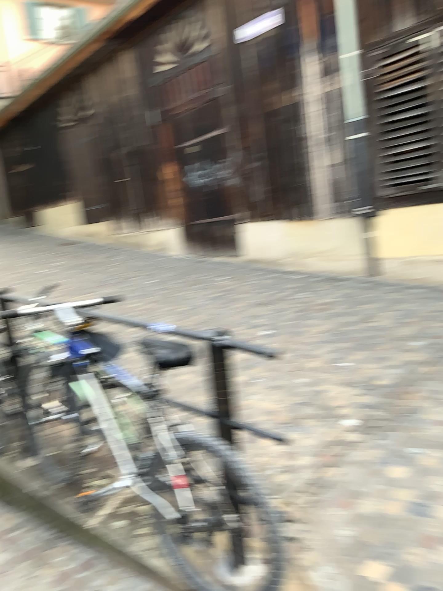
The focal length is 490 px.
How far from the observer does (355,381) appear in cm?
354

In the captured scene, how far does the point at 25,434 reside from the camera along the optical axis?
2.81m

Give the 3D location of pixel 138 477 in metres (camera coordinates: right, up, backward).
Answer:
(-0.34, -0.75, -2.01)

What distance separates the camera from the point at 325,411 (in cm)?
316

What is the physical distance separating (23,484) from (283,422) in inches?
60.7

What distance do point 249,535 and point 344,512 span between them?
53 cm

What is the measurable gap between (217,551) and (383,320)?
3.39 metres

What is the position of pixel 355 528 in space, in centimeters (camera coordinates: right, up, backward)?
(57, -101, -213)

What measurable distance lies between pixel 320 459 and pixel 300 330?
2.18 metres

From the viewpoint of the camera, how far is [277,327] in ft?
16.0

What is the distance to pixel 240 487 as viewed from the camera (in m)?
1.89

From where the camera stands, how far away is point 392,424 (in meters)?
2.91

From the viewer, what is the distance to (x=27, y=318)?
271 cm

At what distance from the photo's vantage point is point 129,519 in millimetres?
2174

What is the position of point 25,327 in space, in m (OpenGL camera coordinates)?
(-1.08, -0.19, -2.69)

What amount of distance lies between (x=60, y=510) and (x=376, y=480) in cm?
157

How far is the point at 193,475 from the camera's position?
2.10m
